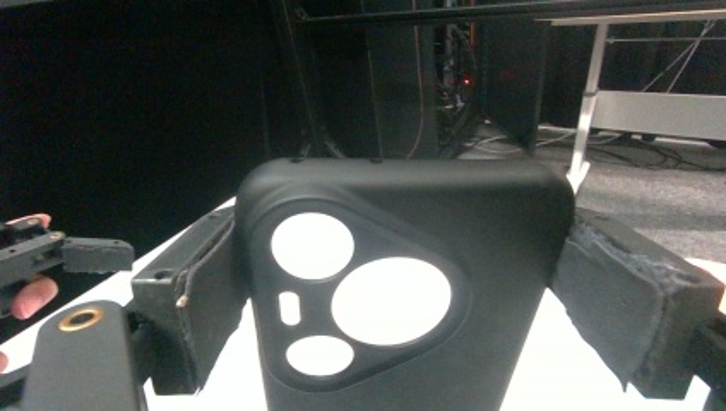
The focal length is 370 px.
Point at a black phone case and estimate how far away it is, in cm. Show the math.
Position in the image: (403, 290)
Endpoints: (250, 285), (545, 285)
Apparent size = 545 - 250 = 295 px
Actual size ≈ 7.1 cm
Distance from the camera = focal length × actual size / apparent size = 370 × 7.1 / 295 = 8.9 cm
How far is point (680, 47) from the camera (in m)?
1.381
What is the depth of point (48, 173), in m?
0.869
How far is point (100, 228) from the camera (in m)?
1.011
